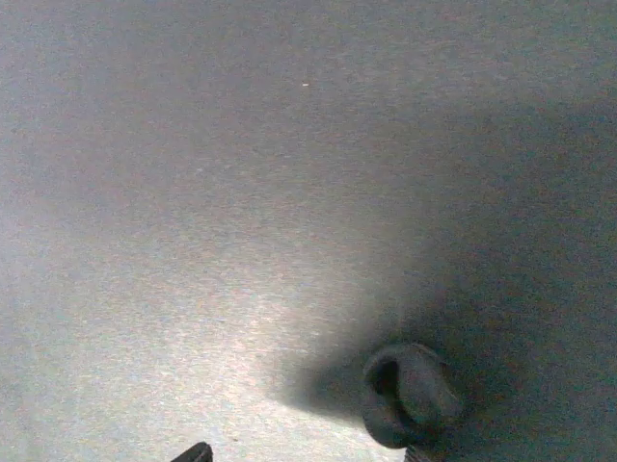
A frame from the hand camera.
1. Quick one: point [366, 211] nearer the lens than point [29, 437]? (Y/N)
Y
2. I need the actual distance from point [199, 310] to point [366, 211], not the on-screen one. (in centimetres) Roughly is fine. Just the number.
7
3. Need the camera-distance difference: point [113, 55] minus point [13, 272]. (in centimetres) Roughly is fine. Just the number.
-4
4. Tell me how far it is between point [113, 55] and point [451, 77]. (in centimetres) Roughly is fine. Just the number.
12
